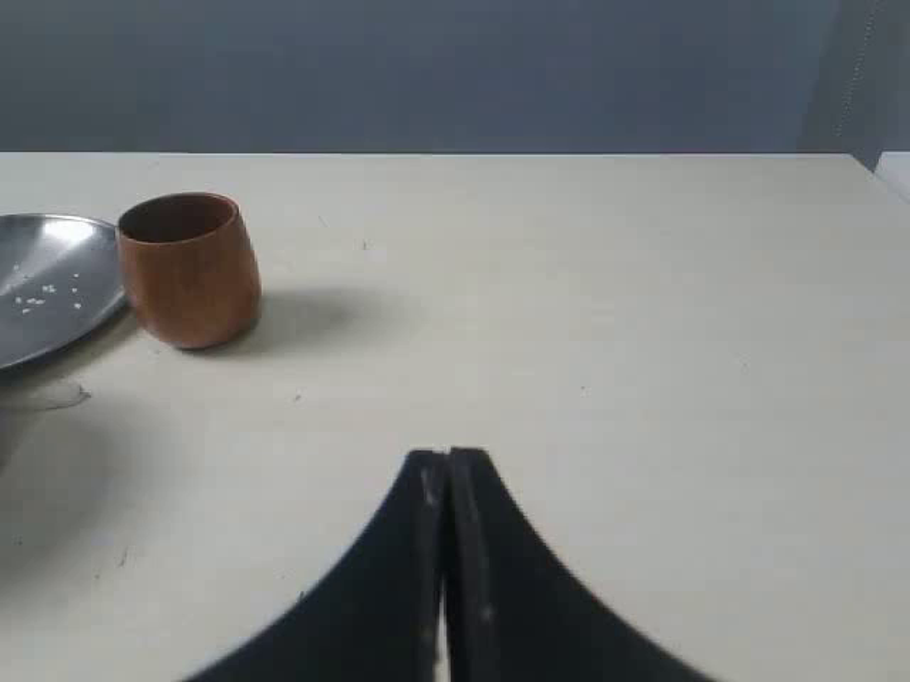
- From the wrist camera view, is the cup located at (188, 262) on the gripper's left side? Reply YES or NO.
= YES
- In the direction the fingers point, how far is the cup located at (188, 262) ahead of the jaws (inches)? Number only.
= 10
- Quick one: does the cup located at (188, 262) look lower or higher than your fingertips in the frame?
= higher
